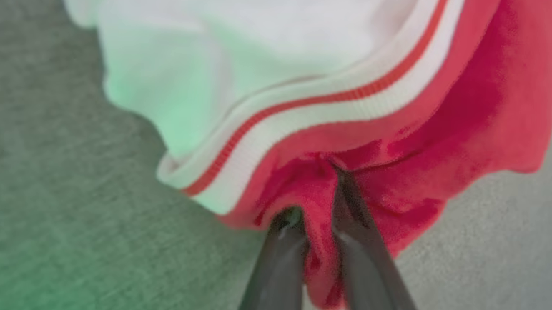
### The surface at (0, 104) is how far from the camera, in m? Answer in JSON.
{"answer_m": 0.077}

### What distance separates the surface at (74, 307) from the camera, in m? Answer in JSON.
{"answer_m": 0.087}

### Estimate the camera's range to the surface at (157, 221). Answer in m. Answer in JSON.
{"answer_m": 0.092}

